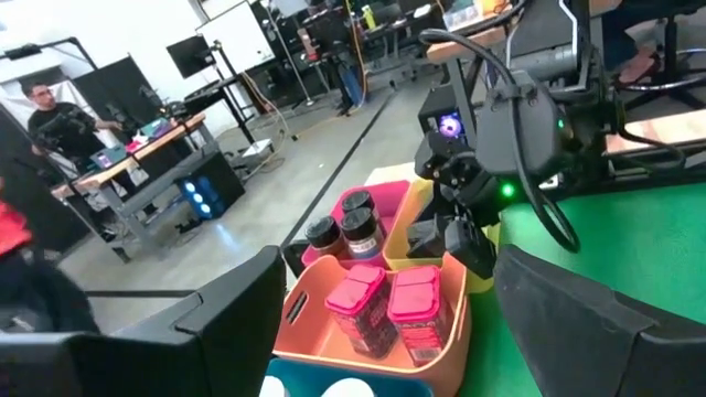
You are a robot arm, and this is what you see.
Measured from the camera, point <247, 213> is 316 cm away.
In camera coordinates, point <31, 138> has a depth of 287 cm.
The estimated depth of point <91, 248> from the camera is 421 cm.
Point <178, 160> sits 360 cm from the camera.
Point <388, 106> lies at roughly 401 cm from the camera.
